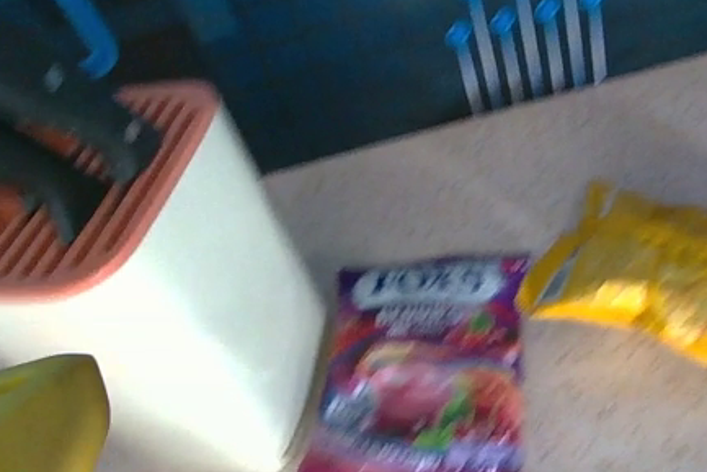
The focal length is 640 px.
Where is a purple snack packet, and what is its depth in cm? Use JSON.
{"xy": [417, 379], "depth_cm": 37.0}
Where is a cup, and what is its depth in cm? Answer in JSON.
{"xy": [113, 273], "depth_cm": 24.8}
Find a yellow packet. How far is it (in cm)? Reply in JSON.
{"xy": [660, 273], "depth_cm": 35.5}
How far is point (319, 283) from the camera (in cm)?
48.6
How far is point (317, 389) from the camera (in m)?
0.416
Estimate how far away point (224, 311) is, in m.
0.315
